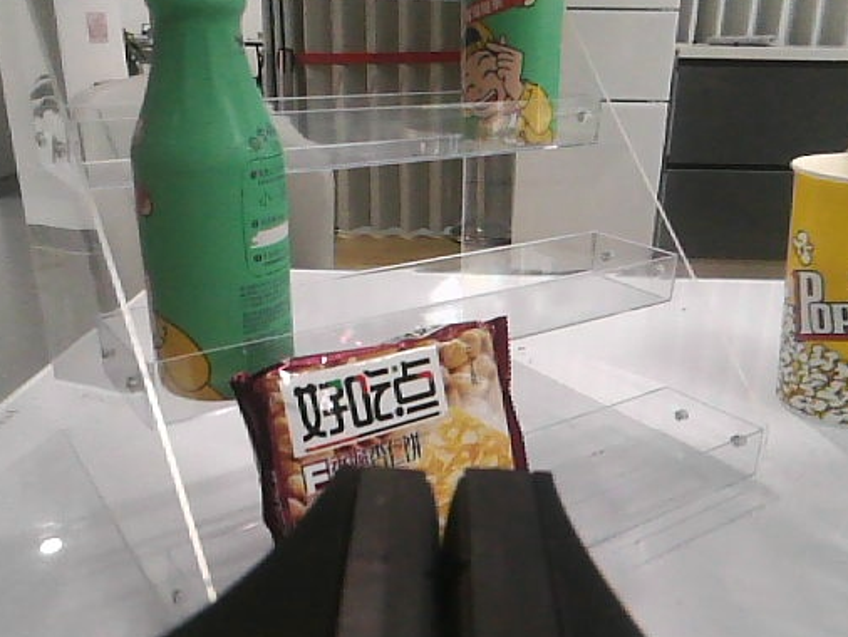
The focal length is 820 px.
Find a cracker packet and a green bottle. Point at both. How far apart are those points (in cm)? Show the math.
Cracker packet: at (419, 401), depth: about 38.5 cm
Green bottle: at (206, 155), depth: about 34.6 cm
Offset across the image: about 13.8 cm
Depth offset = 38.5 - 34.6 = 3.9 cm
Total distance = sqrt(offset across the image^2 + depth offset^2) = sqrt(13.8^2 + 3.9^2) = 14.3 cm
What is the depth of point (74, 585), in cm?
41.6
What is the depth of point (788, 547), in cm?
45.5
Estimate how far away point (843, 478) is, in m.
0.52
